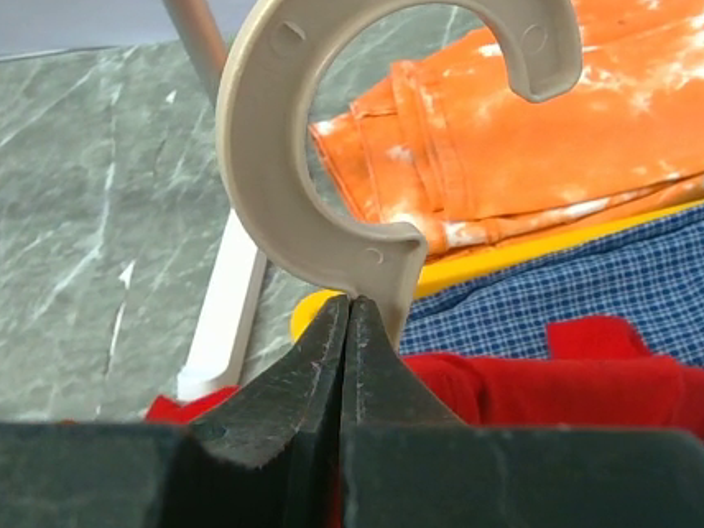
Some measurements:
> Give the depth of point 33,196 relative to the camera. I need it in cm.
55.3
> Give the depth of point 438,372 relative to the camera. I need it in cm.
21.8
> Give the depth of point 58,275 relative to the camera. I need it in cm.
49.8
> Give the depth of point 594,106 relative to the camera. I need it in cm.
46.5
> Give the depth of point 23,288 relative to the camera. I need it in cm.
49.7
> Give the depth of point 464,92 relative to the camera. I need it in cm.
48.1
